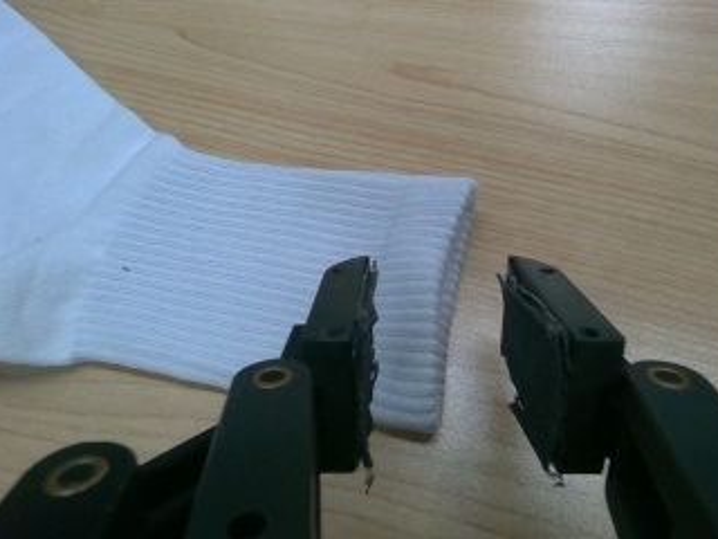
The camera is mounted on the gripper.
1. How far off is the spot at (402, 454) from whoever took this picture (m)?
0.120
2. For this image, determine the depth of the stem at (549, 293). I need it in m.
Not visible.
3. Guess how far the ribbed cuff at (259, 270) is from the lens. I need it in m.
0.147
